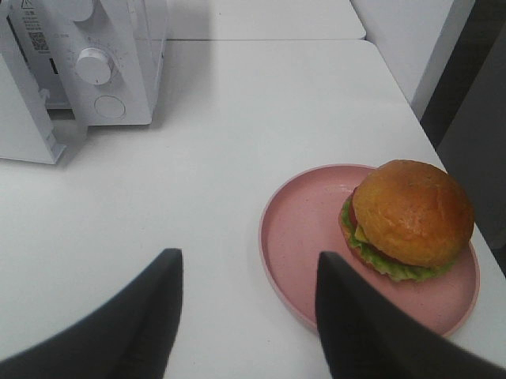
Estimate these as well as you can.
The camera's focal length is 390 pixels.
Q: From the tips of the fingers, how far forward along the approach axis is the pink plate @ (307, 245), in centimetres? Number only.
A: 24.7
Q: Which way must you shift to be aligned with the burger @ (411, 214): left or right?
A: right
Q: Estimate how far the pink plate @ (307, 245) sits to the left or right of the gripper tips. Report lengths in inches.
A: right 2.4
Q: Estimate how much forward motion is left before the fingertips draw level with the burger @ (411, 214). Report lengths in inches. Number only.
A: 7.6
